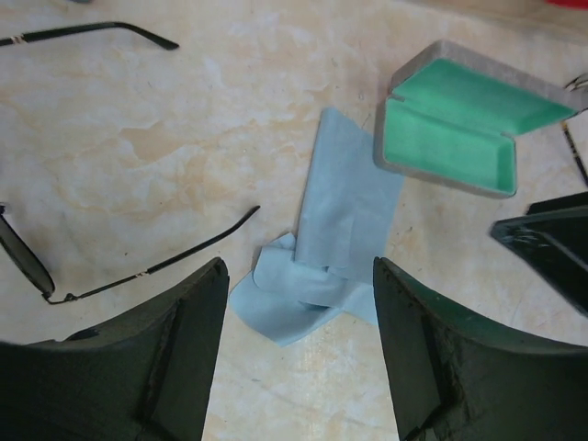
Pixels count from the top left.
which farther the open case at [450, 138] vs the table at [185, 138] = The open case
real distance point [210, 81] to the open case at [450, 138] = 0.24 metres
depth at the light blue cloth at [342, 231] = 0.30 metres
less depth (point [202, 387] vs point [359, 206]) = Point [202, 387]
sensor-to-point [210, 81] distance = 0.28 metres
point [363, 222] farther than point [218, 281] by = 0.18 metres
